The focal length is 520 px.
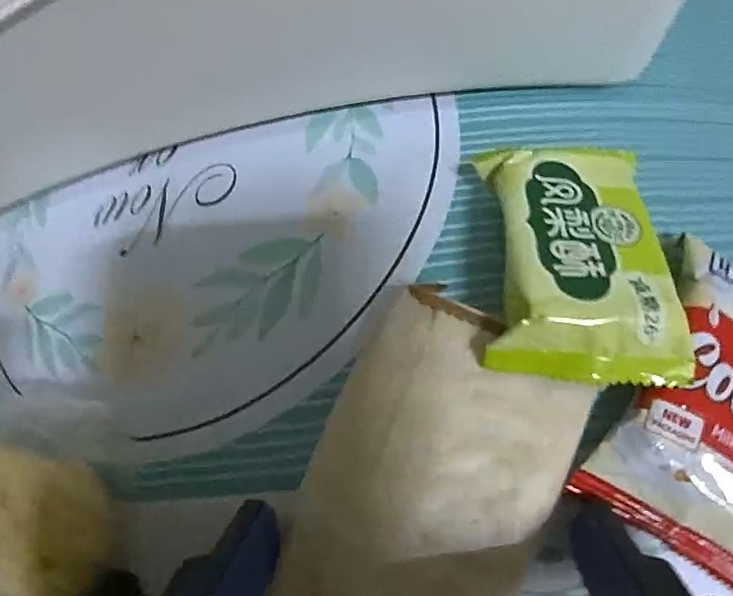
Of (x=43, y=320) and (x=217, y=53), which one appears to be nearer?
(x=217, y=53)

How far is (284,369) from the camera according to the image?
123 millimetres

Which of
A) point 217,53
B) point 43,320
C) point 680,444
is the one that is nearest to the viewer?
point 680,444

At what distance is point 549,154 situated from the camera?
0.12 m

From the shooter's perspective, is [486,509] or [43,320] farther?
[43,320]

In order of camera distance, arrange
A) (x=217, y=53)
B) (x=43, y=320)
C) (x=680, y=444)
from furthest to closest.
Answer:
1. (x=43, y=320)
2. (x=217, y=53)
3. (x=680, y=444)

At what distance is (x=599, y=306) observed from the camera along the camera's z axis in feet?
0.29

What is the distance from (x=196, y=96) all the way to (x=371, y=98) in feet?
0.17

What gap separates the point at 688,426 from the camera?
8.9 centimetres

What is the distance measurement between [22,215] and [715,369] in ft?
0.73

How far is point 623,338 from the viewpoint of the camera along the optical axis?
87 mm

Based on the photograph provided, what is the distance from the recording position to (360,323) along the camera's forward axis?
4.89 inches

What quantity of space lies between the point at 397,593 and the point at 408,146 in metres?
0.12

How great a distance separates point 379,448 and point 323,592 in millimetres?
32

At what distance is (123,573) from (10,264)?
0.387ft

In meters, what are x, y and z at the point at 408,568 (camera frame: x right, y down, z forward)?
(0.007, 0.052, 0.089)

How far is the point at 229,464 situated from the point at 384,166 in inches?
3.49

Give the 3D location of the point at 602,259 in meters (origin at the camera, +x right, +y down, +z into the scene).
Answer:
(0.048, -0.009, 0.096)

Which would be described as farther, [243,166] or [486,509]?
[243,166]

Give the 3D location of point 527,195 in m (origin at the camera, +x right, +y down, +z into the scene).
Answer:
(0.035, -0.023, 0.108)

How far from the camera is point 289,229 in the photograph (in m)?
0.14

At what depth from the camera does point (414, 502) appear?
0.305 ft

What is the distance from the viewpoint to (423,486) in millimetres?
94
